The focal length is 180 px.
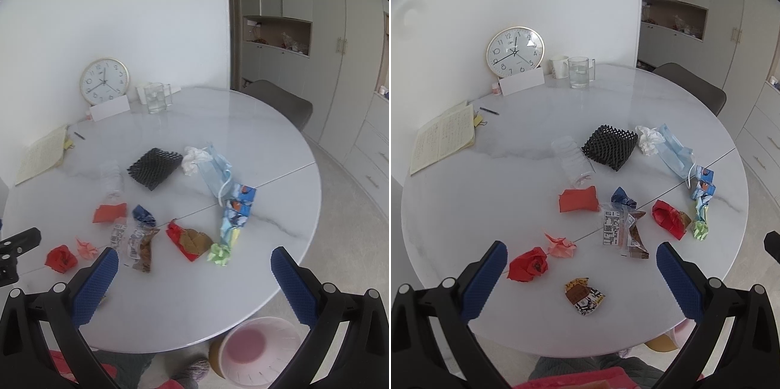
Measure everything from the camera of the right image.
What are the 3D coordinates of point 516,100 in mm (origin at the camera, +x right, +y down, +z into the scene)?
(-272, -372, 622)

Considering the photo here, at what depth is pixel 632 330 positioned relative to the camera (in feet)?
0.802

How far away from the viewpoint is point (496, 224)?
1.154 ft

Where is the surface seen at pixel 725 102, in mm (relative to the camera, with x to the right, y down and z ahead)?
(625, -412, 568)

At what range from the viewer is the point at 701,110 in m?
0.599

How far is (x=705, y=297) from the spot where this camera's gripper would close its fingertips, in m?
0.092

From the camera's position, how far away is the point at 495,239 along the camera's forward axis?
1.095 ft

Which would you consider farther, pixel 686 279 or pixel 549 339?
pixel 549 339

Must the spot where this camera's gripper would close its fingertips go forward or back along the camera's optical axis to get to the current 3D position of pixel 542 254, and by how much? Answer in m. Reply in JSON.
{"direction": "forward", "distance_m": 0.140}

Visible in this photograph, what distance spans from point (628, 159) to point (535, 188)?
231mm

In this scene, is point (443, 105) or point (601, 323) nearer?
point (601, 323)

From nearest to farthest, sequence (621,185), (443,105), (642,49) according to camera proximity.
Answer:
(621,185)
(443,105)
(642,49)

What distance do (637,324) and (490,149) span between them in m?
0.557

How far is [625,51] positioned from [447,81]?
0.968 m

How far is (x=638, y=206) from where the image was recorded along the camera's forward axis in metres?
0.372

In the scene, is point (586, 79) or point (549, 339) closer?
point (549, 339)

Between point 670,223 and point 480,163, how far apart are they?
489 millimetres

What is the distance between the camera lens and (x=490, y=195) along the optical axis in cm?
39.1

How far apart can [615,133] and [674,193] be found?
0.682 feet

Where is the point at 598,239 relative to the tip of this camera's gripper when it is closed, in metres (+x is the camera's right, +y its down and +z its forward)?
(0.026, 0.048, 0.207)

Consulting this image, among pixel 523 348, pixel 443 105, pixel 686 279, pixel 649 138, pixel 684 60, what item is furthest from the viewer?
pixel 684 60

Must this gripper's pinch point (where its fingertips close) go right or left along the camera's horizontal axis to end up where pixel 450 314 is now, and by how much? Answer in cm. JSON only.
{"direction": "left", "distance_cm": 5.0}

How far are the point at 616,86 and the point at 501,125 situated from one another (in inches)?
19.14

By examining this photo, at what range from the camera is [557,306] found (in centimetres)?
27.1

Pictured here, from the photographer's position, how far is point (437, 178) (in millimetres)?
423

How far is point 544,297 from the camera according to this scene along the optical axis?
279 millimetres

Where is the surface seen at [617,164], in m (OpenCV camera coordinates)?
(0.072, -0.069, 0.406)
